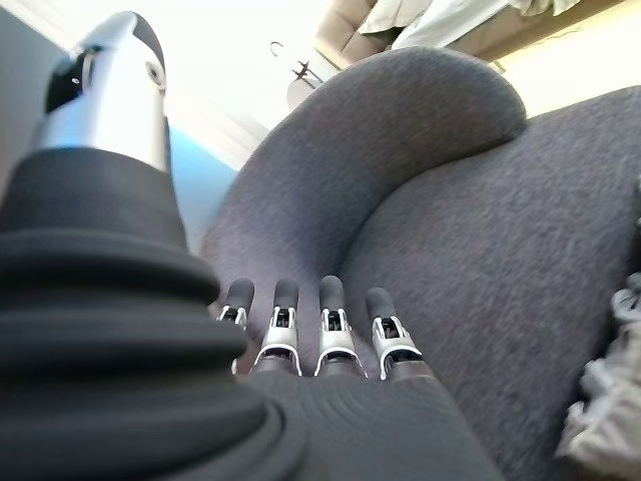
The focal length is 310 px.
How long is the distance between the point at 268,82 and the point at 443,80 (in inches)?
56.86

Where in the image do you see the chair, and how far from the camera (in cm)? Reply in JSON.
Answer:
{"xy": [481, 230], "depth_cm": 51.5}

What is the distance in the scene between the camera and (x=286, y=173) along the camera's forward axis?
35.37 inches

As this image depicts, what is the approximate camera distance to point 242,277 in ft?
2.137

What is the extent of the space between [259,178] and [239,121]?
1076 mm

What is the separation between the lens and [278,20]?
187.8 centimetres

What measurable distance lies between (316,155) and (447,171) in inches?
13.49

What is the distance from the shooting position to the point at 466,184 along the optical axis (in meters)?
0.619

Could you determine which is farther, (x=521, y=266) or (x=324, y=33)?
(x=324, y=33)

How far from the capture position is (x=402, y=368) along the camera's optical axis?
10.1cm

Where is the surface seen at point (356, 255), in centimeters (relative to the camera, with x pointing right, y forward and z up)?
(15.1, 81.8, -9.9)

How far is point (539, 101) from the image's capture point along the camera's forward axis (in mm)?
1204

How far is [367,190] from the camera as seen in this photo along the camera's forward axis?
89.3cm

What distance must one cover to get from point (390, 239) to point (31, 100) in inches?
39.48

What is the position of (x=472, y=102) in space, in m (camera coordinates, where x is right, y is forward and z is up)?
(0.335, 0.614, 0.222)

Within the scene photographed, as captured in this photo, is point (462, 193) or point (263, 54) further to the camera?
point (263, 54)

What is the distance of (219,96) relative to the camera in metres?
1.803

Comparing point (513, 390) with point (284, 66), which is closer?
point (513, 390)
